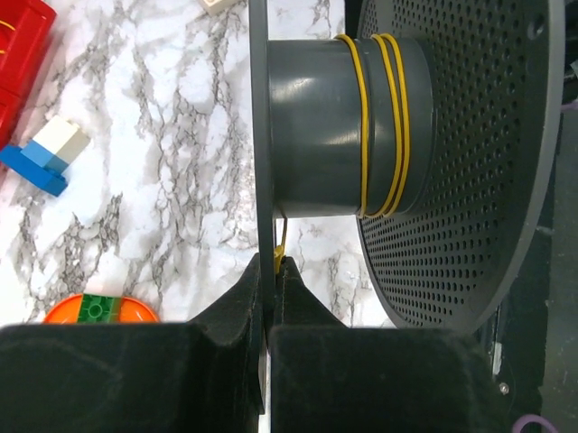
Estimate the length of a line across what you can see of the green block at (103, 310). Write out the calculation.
Actual size ≈ 3.6 cm
Endpoints: (81, 308), (118, 312)
Size in pixels = √((118 - 81)² + (312 - 308)²) = 37 px
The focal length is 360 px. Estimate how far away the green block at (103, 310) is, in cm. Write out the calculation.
Distance = focal length × actual size / size in pixels = 360 × 3.6 / 37 = 35.0 cm
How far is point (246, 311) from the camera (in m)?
0.09
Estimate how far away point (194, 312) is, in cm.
39.7
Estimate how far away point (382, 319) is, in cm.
41.3
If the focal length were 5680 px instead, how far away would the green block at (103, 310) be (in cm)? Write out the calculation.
Distance = focal length × actual size / size in pixels = 5680 × 3.6 / 37 = 552.6 cm
